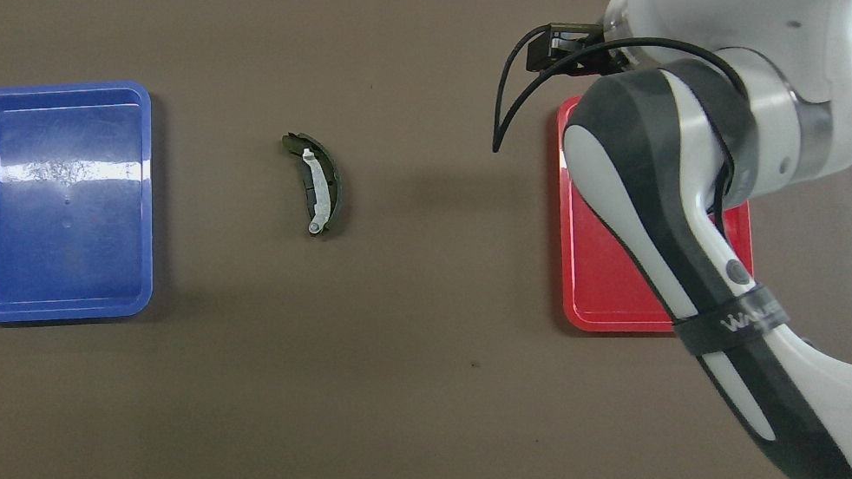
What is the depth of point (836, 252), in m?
0.849
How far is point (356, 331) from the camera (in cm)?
84.4
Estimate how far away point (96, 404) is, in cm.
81.8
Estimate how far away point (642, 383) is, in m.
0.837
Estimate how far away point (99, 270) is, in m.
0.844
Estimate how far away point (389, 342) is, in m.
0.839
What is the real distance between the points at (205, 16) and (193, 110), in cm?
14.5
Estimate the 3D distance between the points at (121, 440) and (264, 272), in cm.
29.8
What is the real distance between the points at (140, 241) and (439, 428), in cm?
49.4
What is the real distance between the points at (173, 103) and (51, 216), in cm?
23.7
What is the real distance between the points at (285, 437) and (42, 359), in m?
0.361
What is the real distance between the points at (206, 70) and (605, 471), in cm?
80.5
